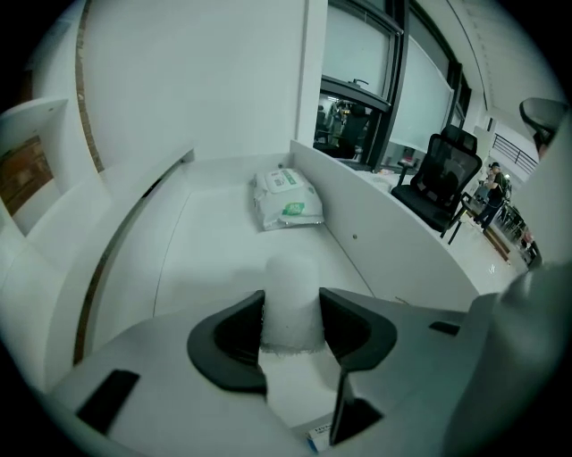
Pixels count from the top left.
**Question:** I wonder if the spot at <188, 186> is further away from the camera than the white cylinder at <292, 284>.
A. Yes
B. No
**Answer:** A. Yes

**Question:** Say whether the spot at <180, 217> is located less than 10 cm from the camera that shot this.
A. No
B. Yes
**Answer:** A. No

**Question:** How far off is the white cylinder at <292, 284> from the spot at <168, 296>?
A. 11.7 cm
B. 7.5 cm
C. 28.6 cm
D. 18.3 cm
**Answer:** D. 18.3 cm

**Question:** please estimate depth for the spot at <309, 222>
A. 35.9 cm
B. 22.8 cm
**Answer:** B. 22.8 cm

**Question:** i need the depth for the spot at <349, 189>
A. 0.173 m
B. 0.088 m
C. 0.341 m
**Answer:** A. 0.173 m

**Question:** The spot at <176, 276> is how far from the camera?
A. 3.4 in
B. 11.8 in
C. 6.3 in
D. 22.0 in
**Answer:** C. 6.3 in

